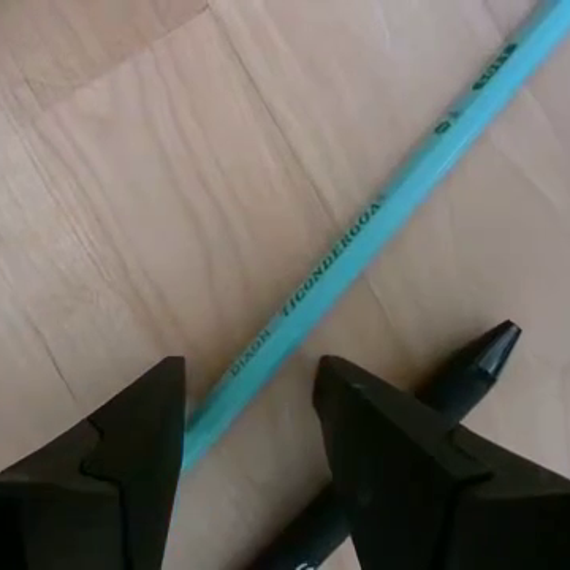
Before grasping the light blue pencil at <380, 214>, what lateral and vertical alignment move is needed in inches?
right by 0.9, then up by 1.4
